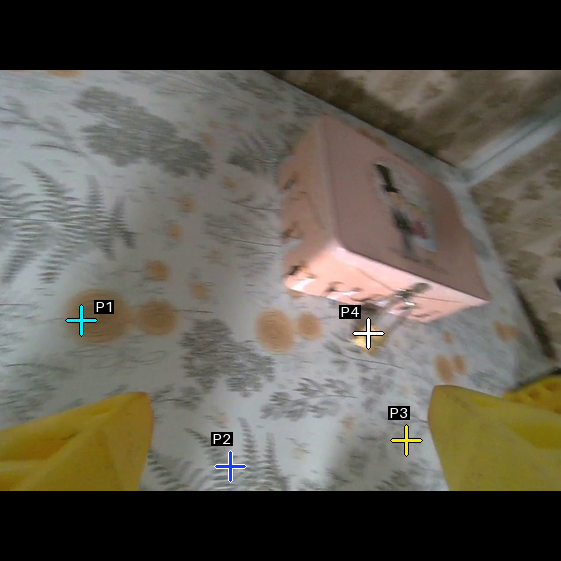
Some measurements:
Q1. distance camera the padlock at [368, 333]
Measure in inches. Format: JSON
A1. {"result_in": 14.1}

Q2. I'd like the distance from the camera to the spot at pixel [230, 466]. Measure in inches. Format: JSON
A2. {"result_in": 9.7}

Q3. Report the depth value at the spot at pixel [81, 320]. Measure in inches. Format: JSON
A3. {"result_in": 9.1}

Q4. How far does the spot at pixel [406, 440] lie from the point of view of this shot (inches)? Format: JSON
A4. {"result_in": 14.0}

